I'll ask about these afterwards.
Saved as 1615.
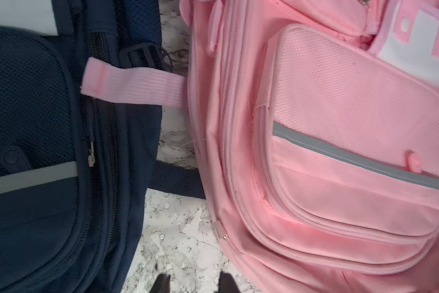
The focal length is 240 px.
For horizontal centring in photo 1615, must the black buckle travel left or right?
Right
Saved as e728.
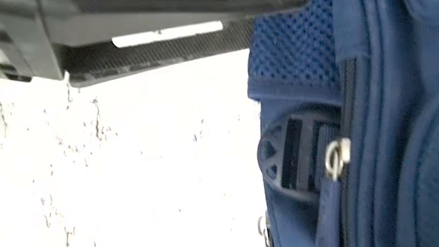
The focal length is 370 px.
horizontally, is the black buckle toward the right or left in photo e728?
Right
